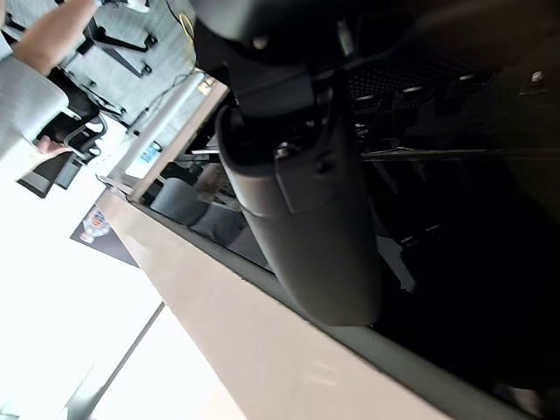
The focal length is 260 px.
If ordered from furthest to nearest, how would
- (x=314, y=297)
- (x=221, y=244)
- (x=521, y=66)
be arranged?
(x=221, y=244) → (x=521, y=66) → (x=314, y=297)

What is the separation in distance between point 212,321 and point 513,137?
0.142m

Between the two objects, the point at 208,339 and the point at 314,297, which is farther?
the point at 208,339

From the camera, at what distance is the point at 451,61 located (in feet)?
0.301

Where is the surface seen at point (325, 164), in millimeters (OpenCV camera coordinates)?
(7, -8, 46)

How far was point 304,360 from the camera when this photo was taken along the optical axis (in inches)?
3.20

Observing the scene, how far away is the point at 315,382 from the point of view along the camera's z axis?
77mm

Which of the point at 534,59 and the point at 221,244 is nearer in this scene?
the point at 534,59

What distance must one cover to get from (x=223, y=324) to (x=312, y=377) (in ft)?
0.149

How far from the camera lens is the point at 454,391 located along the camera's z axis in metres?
0.063

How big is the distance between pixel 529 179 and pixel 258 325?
110 millimetres

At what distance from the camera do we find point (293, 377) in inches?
3.22

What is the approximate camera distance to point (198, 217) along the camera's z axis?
0.192 metres

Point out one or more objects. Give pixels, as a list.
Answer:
- dishwasher (455, 193)

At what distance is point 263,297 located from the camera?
0.099 meters

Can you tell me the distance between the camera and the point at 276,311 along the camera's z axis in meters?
0.093

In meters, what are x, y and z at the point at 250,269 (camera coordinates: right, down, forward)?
(-0.015, 0.025, 0.117)
